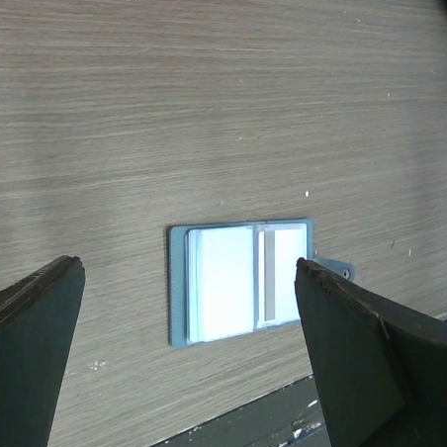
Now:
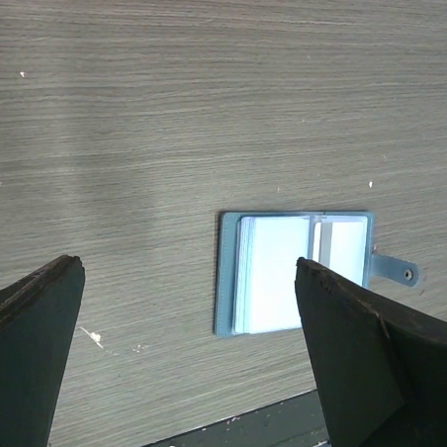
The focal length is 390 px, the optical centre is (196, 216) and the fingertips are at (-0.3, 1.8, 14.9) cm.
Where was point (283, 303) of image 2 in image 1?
[236, 310]
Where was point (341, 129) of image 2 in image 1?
[276, 144]
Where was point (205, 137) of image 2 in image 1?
[149, 157]
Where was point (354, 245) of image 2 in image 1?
[296, 251]
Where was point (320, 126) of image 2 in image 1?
[257, 142]
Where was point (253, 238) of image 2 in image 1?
[201, 250]
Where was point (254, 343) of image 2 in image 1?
[210, 351]
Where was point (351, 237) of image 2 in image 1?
[293, 244]
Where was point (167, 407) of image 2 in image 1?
[128, 423]
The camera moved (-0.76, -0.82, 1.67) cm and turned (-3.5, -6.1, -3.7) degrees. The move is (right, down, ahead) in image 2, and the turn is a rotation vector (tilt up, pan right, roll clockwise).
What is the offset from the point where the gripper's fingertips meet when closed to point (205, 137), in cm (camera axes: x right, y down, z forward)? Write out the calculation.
Same point in image 1: (149, 157)
Lens distortion: small
Without the rotation = (149, 157) rotated by (3.5, 6.1, 3.7) degrees = (195, 131)
Disparity in x = 195 − 205 = -10 px
Pixels from centre = 195 − 196 = -1 px
Depth = (focal length × move right − pixels from centre × move ahead) ÷ disparity = (390 × (-0.76) − (-1) × 1.67) ÷ (-10) = (-296.4 − (-1.67)) ÷ (-10) = -294.73 ÷ (-10) = 29.5 cm
Right of the camera = (x − centre x) × depth ÷ focal length = (205 − 196) × 29.5 ÷ 390 = 0.7 cm
Down from the camera = (y − centre y) × depth ÷ focal length = (137 − 216) × 29.5 ÷ 390 = -6.0 cm
From the fingertips = (right, down, depth) − fingertips = (0.7, -6.0, 29.5) − (-0.3, 1.8, 14.9) = (1.0, -7.8, 14.6) cm
Between the fingers? no
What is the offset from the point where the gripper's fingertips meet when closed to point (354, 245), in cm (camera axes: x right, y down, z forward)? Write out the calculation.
Same point in image 1: (296, 251)
Lens distortion: small
Without the rotation = (296, 251) rotated by (3.5, 6.1, 3.7) degrees = (339, 236)
Disparity in x = 339 − 354 = -15 px
Pixels from centre = 339 − 196 = 143 px
Depth = (focal length × move right − pixels from centre × move ahead) ÷ disparity = (390 × (-0.76) − 143 × 1.67) ÷ (-15) = (-296.4 − 238.81) ÷ (-15) = -535.21 ÷ (-15) = 35.7 cm
Right of the camera = (x − centre x) × depth ÷ focal length = (354 − 196) × 35.7 ÷ 390 = 14.5 cm
Down from the camera = (y − centre y) × depth ÷ focal length = (245 − 216) × 35.7 ÷ 390 = 2.7 cm
From the fingertips = (right, down, depth) − fingertips = (14.5, 2.7, 35.7) − (-0.3, 1.8, 14.9) = (14.8, 0.9, 20.8) cm
Between the fingers? no
